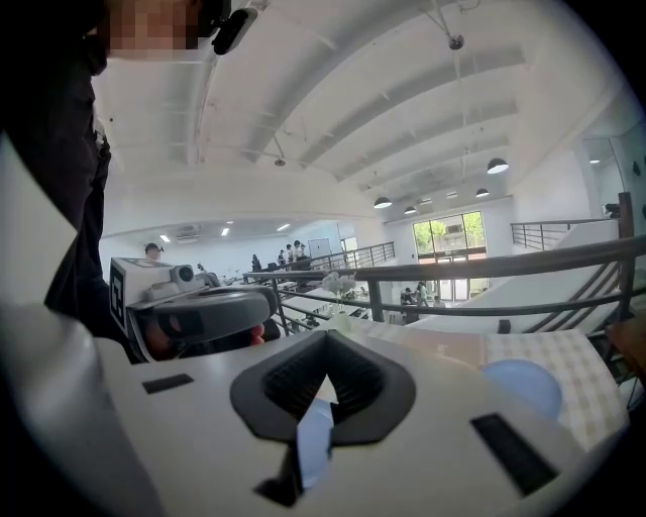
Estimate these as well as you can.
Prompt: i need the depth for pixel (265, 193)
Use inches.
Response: approximately 131.5 in

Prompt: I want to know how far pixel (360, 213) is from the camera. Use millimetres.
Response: approximately 5746 mm

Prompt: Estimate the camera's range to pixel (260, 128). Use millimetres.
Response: approximately 2228 mm

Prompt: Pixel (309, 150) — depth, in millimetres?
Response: approximately 3416 mm

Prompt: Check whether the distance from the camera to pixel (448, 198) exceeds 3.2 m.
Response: yep

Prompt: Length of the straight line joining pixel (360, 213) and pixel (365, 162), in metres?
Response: approximately 2.041 m

